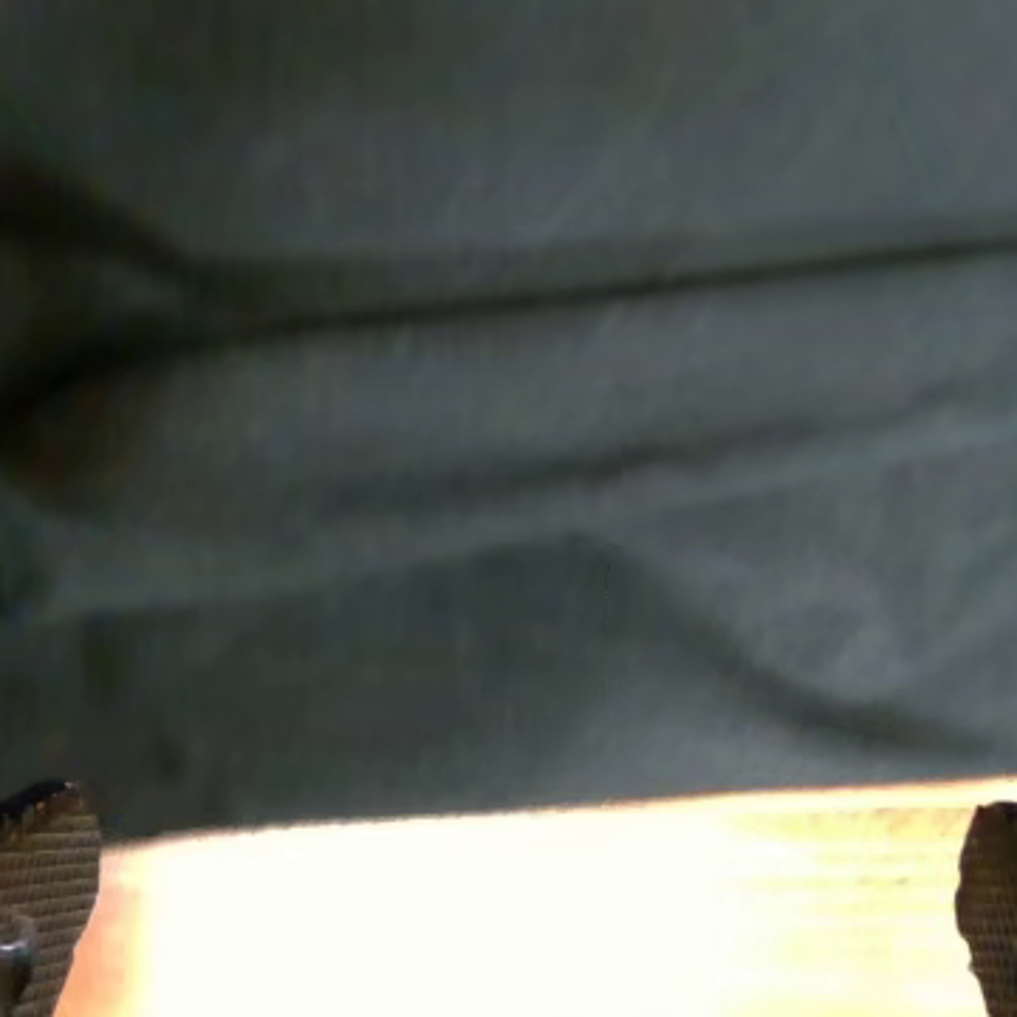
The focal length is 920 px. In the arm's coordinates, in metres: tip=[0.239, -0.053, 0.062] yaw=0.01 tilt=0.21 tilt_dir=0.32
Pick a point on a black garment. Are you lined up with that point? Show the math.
Black garment: pixel (464, 405)
Where the gripper would land: (446, 546)
Offset right in the image ~ 0.003 m
Offset up in the image ~ 0.026 m
Image right, in the arm's axes = (cos(yaw), sin(yaw)) = (cos(0.01), sin(0.01)) = (1.000, 0.010)
Image up, in the arm's axes = (-sin(yaw), cos(yaw)) = (-0.010, 1.000)
Move = offset right * image right + offset up * image up = 0.003 * (1.000, 0.010) + 0.026 * (-0.010, 1.000) = (0.003, 0.026) m
New position = tip + move = (0.239, -0.053) + (0.003, 0.026) = (0.242, -0.027) m
Distance to move = sqrt(0.003**2 + 0.026**2) = 0.026 m
Lined up (within 0.02 m)? 0.026 >= 0.02, so no
